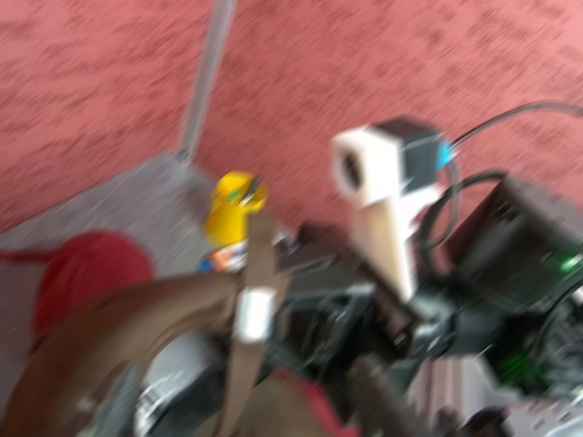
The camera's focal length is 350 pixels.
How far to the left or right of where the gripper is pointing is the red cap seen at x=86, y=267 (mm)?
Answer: Left: 206 millimeters.
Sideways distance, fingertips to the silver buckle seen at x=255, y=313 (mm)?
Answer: Right: 5 millimeters.
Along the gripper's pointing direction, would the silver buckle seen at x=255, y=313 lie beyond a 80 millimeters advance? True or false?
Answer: False.
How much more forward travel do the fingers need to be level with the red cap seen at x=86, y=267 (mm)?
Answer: 291 millimeters.
